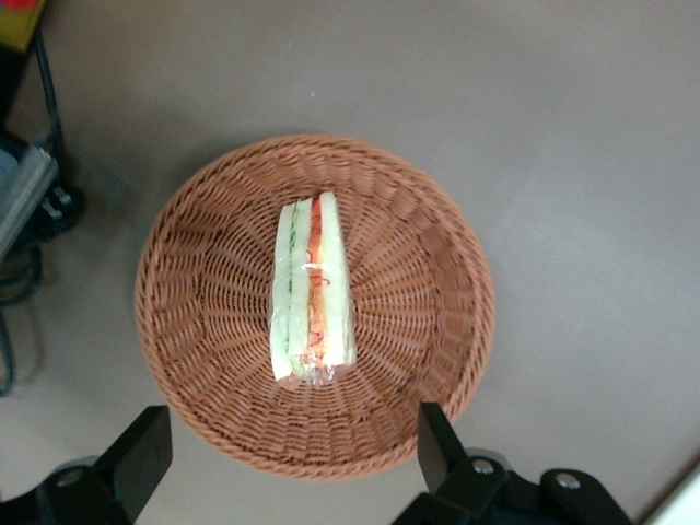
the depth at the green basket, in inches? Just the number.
Not in view.
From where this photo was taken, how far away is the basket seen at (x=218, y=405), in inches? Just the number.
15.2
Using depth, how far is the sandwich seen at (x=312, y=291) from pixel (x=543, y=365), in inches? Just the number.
9.6
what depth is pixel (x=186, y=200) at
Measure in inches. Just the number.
12.8
